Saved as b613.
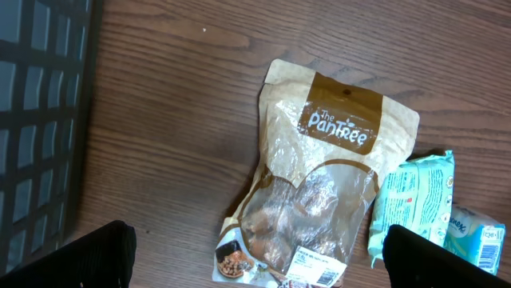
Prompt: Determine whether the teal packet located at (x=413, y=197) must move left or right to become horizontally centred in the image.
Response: left

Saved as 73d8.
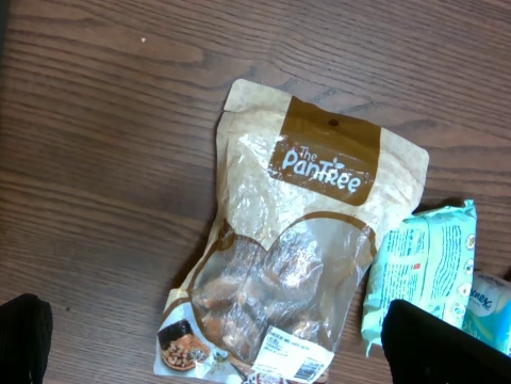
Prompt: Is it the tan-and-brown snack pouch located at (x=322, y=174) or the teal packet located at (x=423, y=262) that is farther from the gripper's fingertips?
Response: the teal packet

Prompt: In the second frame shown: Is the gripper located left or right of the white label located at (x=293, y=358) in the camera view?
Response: left

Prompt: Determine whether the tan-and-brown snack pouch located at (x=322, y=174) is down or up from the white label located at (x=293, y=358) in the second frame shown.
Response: up

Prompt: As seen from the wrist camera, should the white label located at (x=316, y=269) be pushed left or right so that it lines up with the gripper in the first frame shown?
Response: left

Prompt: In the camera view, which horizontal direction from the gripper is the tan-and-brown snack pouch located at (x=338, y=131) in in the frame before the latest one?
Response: right

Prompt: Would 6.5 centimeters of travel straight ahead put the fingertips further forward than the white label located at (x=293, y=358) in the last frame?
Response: no

